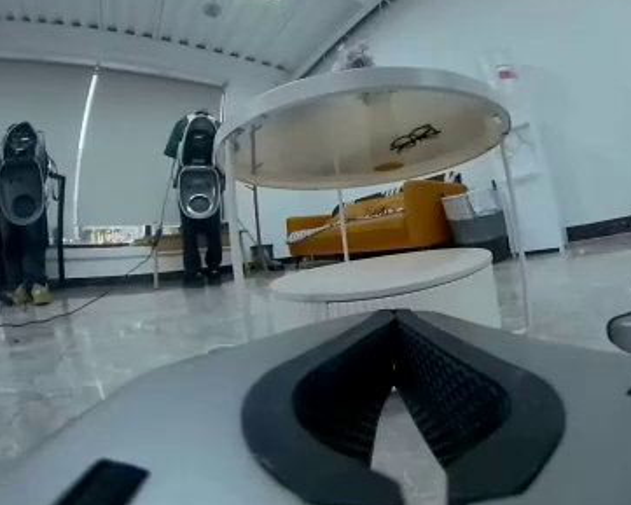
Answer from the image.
Which sits further from the lens, the surface at x=530, y=62 or the surface at x=338, y=243? Tell me briefly. -> The surface at x=338, y=243, by depth.
Is the surface at x=561, y=7 or is the surface at x=252, y=76 the farther one from the camera? Tell me briefly. -> The surface at x=252, y=76 is further.
Give me the depth of the surface at x=371, y=93. I need it in m. Tell me briefly. -> It's roughly 0.25 m from the lens.
I'm wondering how far the surface at x=371, y=93 is from the surface at x=561, y=7. I need it in m. Tell me briefly. -> Close to 2.03 m.
Say how far the surface at x=252, y=76 is from the surface at x=338, y=243. I need it in m. Tell me briefly. -> approx 2.93 m
Find the distance between the surface at x=472, y=67 and the surface at x=355, y=221. I need it in m. Tell me briefly. -> They're about 1.51 m apart.
